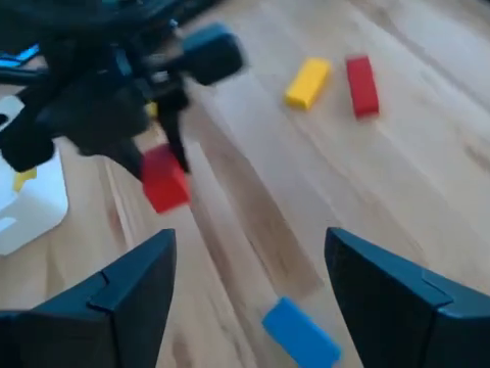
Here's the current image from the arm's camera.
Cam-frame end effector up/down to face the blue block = down
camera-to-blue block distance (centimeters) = 26
